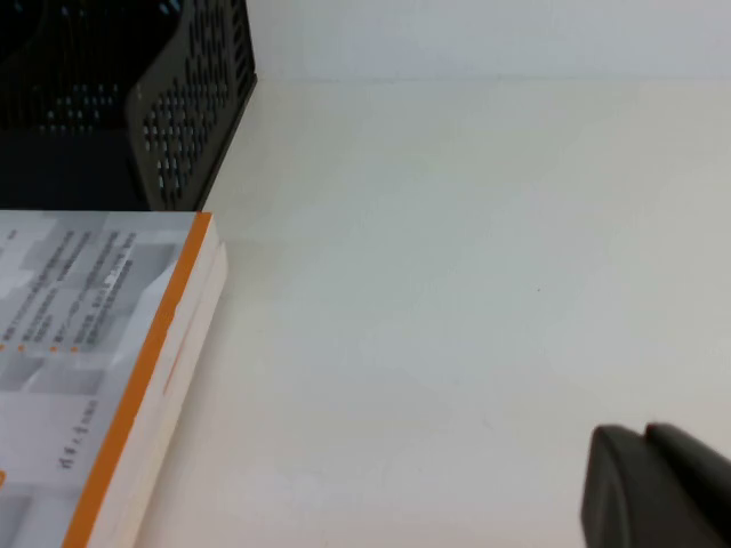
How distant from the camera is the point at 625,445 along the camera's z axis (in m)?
0.104

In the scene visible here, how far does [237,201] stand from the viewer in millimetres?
448

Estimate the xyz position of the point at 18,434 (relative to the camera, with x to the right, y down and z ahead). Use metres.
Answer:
(-0.133, 0.056, 0.269)

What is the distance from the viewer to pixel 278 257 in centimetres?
40.3

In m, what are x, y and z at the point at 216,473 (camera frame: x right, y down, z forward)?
(-0.062, 0.078, 0.294)

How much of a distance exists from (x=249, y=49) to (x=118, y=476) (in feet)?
1.300

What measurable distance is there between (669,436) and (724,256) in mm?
326

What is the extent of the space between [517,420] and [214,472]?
13.5 cm

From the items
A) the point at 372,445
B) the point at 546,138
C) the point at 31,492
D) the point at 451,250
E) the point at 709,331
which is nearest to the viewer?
the point at 31,492

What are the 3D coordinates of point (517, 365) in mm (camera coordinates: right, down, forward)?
(75, 37, 335)

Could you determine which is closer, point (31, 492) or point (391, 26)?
point (31, 492)

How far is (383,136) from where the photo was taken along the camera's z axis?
50.5cm

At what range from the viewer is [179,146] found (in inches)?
16.05

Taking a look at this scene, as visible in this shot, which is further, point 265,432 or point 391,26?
point 391,26

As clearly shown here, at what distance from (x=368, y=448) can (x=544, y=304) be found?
0.130 m

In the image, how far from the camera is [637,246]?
0.401 metres

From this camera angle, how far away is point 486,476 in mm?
290

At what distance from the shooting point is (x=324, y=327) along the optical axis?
35.8cm

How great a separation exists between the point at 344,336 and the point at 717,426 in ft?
0.575

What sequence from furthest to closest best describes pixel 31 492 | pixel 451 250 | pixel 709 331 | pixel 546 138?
pixel 546 138, pixel 451 250, pixel 709 331, pixel 31 492

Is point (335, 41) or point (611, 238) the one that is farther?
point (335, 41)

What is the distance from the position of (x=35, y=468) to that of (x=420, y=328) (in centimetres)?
18.6

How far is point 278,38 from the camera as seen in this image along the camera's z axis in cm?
55.7
